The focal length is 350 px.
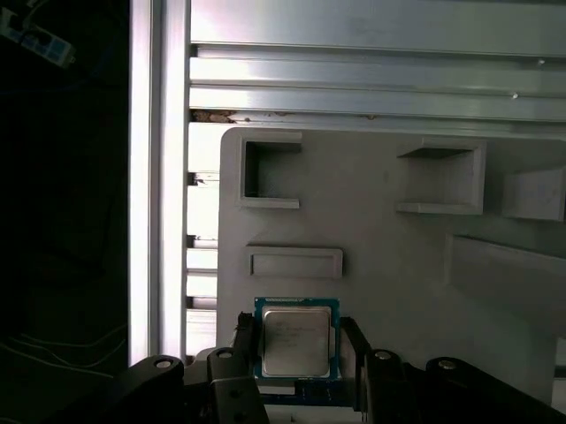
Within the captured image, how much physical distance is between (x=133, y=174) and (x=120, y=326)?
3.372 ft

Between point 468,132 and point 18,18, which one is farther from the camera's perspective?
point 18,18

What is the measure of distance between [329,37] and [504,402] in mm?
207

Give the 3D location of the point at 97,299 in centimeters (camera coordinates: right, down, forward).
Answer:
(-57.2, 25.1, 108.5)

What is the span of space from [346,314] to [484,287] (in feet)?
0.260

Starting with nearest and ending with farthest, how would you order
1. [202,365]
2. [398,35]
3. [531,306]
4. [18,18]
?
1. [202,365]
2. [531,306]
3. [398,35]
4. [18,18]

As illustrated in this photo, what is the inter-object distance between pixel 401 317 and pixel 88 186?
1.076 meters

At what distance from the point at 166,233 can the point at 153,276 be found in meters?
0.029

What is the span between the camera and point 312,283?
0.218 m

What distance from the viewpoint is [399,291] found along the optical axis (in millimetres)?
219

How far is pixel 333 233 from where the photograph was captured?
0.216m

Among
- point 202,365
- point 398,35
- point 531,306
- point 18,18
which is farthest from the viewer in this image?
point 18,18

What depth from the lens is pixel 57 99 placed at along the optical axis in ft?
3.386

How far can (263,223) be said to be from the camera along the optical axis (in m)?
0.216

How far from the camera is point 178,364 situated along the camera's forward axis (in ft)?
0.333

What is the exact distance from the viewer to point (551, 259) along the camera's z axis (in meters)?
0.133

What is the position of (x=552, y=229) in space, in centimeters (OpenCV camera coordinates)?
(17.1, 0.7, 21.8)

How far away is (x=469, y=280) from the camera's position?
194 millimetres

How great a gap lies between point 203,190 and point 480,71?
0.190 meters

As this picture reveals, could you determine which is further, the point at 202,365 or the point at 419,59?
the point at 419,59

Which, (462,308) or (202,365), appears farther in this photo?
(462,308)

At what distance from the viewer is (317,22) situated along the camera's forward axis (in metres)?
0.216

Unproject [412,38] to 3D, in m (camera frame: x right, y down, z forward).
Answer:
(0.082, -0.112, 0.216)
